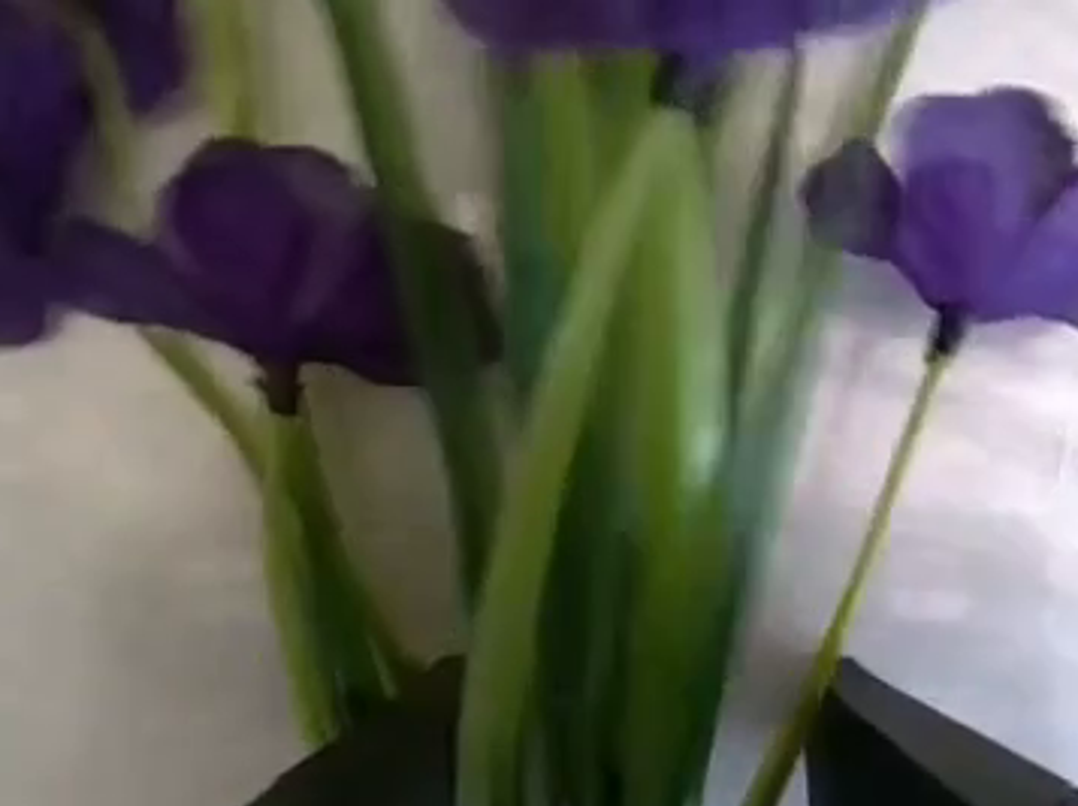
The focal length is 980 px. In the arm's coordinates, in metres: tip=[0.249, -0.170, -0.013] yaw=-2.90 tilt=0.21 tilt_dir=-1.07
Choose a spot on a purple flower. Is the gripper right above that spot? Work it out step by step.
Purple flower: at (1019, 230)
Going straight down, the gripper lands at: (641, 701)
Gap right in the image ≈ 0.035 m
Gap up in the image ≈ 0.050 m
Image right, in the arm's axes = (cos(yaw), sin(yaw)) = (cos(-2.90), sin(-2.90)) = (-0.971, -0.239)
Image up, in the arm's axes = (-sin(yaw), cos(yaw)) = (0.239, -0.971)
Move = gap right × image right + gap up × image up = 0.035 × (-0.971, -0.239) + 0.050 × (0.239, -0.971) = (-0.022, -0.057) m
Goal = tip + move = (0.249, -0.170) + (-0.022, -0.057) = (0.227, -0.227) m
Distance to move = √((-0.022)² + (-0.057)²) = 0.061 m
Lined up (within 0.02 m)? 0.061 ≥ 0.02, so no
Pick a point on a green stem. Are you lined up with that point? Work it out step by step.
Green stem: at (789, 741)
Going straight down, the gripper lands at: (641, 701)
Gap right in the image ≈ 0.016 m
Gap up in the image ≈ -0.003 m
Image right, in the arm's axes = (cos(yaw), sin(yaw)) = (cos(-2.90), sin(-2.90)) = (-0.971, -0.239)
Image up, in the arm's axes = (-sin(yaw), cos(yaw)) = (0.239, -0.971)
Move = gap right × image right + gap up × image up = 0.016 × (-0.971, -0.239) + (-0.003) × (0.239, -0.971) = (-0.016, -0.001) m
Goal = tip + move = (0.249, -0.170) + (-0.016, -0.001) = (0.233, -0.171) m
Distance to move = √((-0.016)² + (-0.001)²) = 0.016 m
Lined up (within 0.02 m)? 0.016 < 0.02, so yes
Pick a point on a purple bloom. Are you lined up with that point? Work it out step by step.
Purple bloom: at (261, 273)
Going straight down, the gripper lands at: (641, 701)
Gap right in the image ≈ -0.038 m
Gap up in the image ≈ 0.045 m
Image right, in the arm's axes = (cos(yaw), sin(yaw)) = (cos(-2.90), sin(-2.90)) = (-0.971, -0.239)
Image up, in the arm's axes = (-sin(yaw), cos(yaw)) = (0.239, -0.971)
Move = gap right × image right + gap up × image up = -0.038 × (-0.971, -0.239) + 0.045 × (0.239, -0.971) = (0.048, -0.035) m
Goal = tip + move = (0.249, -0.170) + (0.048, -0.035) = (0.297, -0.205) m
Distance to move = √(0.048² + (-0.035)²) = 0.059 m
Lined up (within 0.02 m)? 0.059 ≥ 0.02, so no
